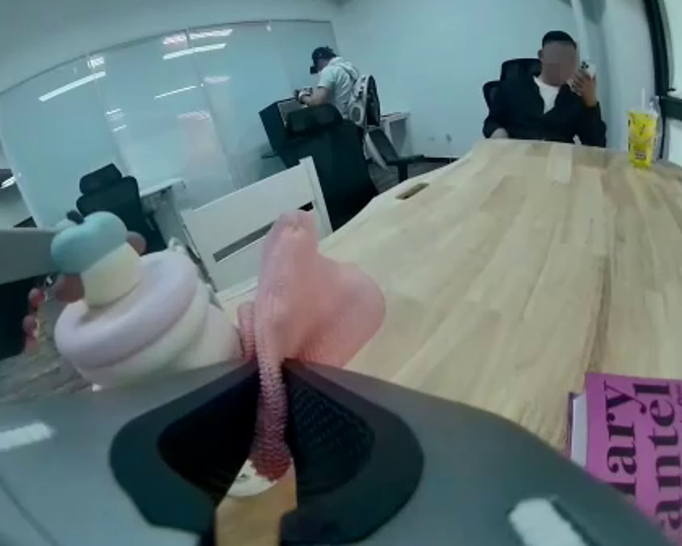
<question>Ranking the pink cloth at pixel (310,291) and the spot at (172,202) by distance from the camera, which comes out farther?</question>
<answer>The spot at (172,202)</answer>
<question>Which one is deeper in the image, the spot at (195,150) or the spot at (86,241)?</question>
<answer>The spot at (195,150)</answer>
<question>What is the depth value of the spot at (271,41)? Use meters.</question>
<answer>2.21 metres</answer>
